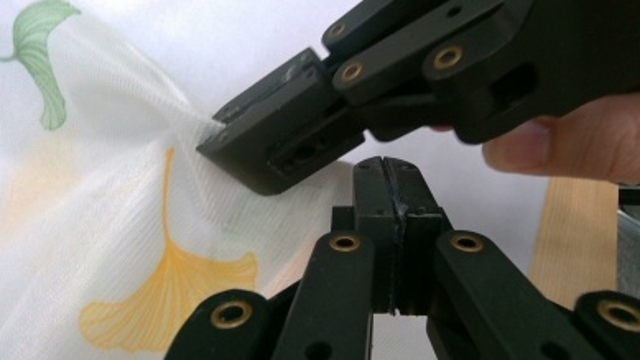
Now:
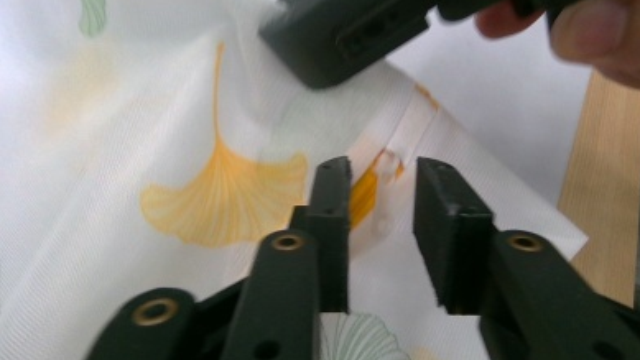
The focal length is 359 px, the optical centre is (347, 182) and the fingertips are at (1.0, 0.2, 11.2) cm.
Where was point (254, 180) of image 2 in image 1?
[206, 276]
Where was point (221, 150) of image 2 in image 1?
[172, 249]
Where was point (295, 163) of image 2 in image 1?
[246, 261]
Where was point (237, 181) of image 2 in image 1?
[189, 279]
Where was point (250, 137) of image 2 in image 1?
[201, 235]
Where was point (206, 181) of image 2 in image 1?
[156, 283]
